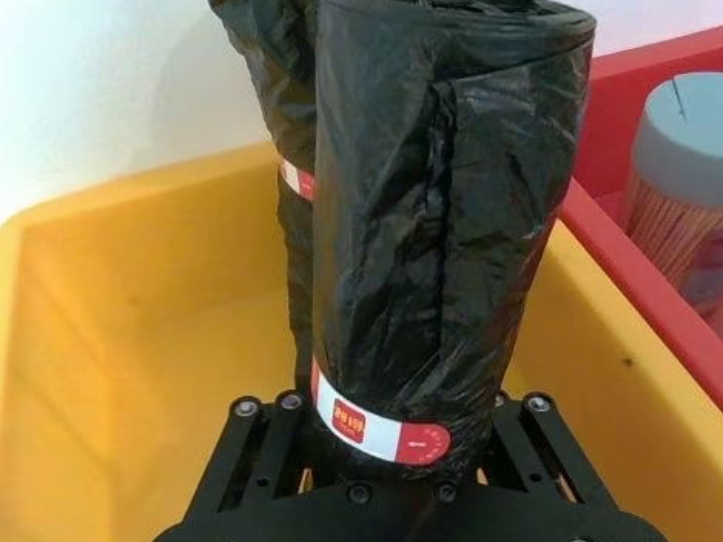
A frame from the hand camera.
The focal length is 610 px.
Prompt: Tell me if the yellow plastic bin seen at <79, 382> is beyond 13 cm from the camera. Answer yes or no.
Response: Yes

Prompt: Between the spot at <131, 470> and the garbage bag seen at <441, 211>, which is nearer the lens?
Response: The garbage bag seen at <441, 211>

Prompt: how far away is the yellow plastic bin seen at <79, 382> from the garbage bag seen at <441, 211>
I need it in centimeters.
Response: 18.0 cm

